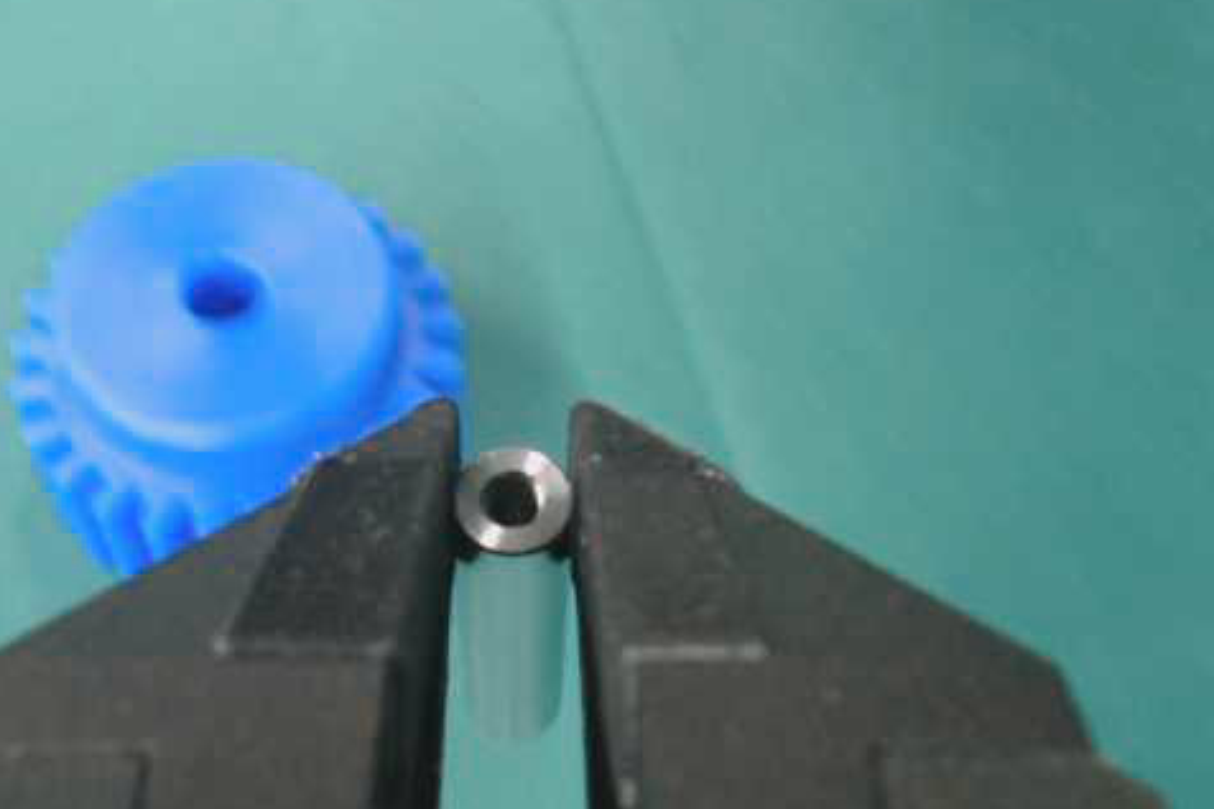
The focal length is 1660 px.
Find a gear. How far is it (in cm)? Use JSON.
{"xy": [228, 399], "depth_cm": 26.8}
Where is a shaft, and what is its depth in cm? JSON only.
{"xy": [516, 504], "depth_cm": 14.5}
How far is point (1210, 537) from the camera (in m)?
0.30
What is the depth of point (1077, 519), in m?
0.30
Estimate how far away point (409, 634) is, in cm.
10.6
